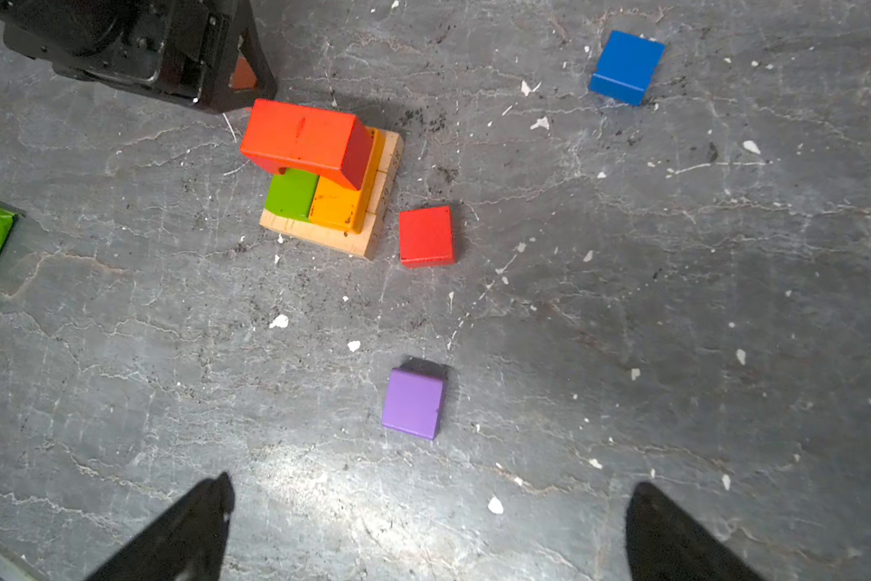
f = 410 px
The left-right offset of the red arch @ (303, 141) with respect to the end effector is 6cm to the left.
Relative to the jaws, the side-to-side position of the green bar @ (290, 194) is 8cm to the left.
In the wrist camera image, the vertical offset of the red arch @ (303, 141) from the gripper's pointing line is 5cm up.
